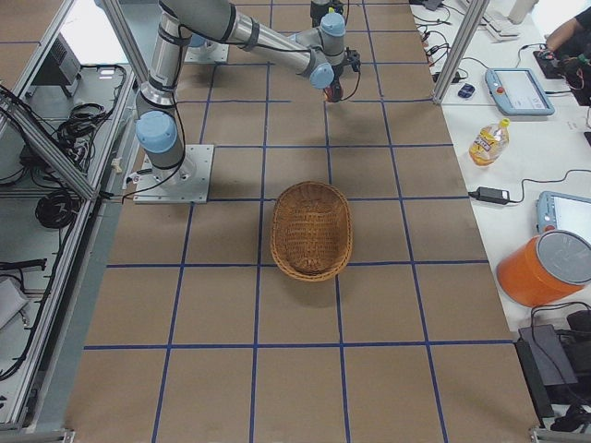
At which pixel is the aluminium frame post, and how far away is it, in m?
(453, 67), 1.262 m
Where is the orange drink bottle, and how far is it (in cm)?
(491, 140), 125.2 cm
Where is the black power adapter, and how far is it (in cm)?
(499, 196), 124.7 cm
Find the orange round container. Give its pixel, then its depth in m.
(548, 268), 0.914 m
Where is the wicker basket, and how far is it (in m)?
(312, 233), 1.092 m
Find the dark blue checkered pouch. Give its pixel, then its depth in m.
(466, 90), 1.520 m
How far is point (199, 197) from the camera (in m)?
1.179
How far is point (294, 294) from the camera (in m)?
1.015
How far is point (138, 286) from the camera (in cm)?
102.9
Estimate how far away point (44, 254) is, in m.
1.791
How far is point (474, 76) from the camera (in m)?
1.600
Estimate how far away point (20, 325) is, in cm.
161.4
